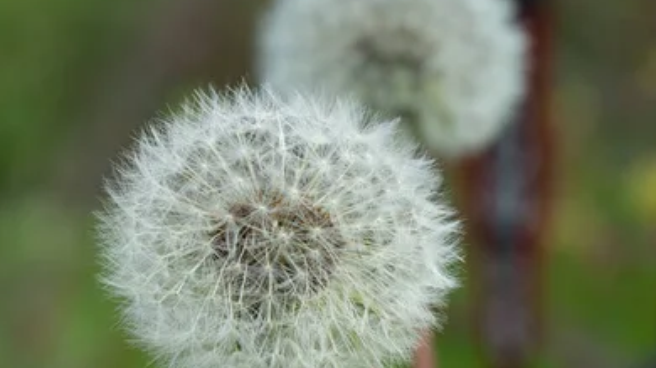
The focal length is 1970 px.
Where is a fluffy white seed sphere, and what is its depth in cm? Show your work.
Pixel: (278, 247)
Opposite edges: (100, 231), (453, 261)
Size in pixels = sqrt((453 - 100)**2 + (261 - 231)**2) = 354 px
Real size ~ 4.5 cm
Depth = focal length * real size / size in pixels = 1970 * 4.5 / 354 = 25.0 cm
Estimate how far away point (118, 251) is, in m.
0.246
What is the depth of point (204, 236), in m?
0.251
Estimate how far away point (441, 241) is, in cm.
26.1
